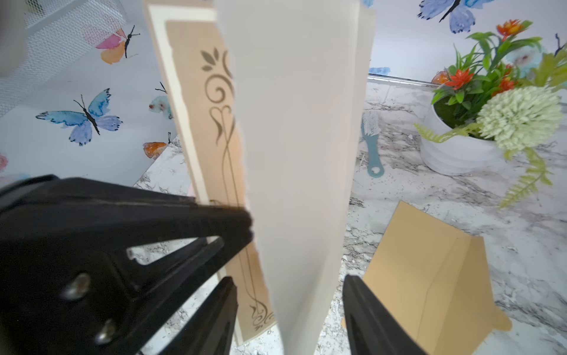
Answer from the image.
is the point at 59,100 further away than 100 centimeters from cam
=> no
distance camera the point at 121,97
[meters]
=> 0.519 meters
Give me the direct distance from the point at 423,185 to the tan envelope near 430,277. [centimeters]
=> 15.1 centimeters
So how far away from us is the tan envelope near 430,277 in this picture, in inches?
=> 11.8 inches
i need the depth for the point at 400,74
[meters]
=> 0.518 meters
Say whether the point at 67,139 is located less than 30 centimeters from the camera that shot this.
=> no
